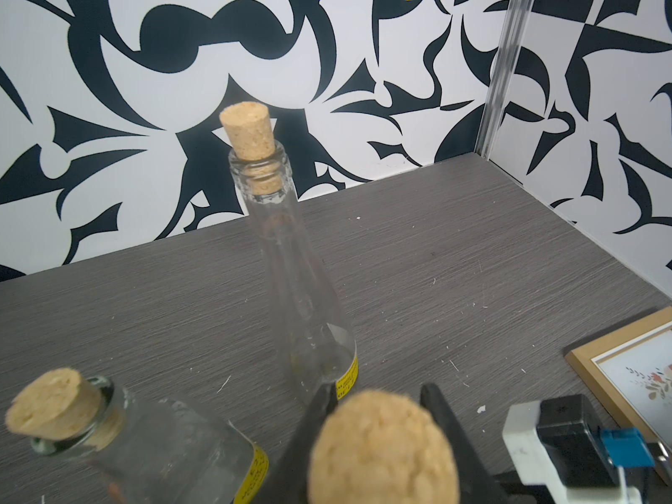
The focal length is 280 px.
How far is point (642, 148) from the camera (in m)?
0.49
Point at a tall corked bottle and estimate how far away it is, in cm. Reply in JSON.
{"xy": [311, 328], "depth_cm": 22.1}
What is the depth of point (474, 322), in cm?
43.4
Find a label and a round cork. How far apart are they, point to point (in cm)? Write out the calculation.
Label: pixel (258, 471), depth: about 22.8 cm
Round cork: pixel (381, 457), depth: about 5.9 cm
Offset across the image: about 16.3 cm
Depth offset = 22.8 - 5.9 = 16.9 cm
Total distance = sqrt(offset across the image^2 + depth offset^2) = sqrt(16.3^2 + 16.9^2) = 23.5 cm
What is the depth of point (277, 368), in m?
0.39
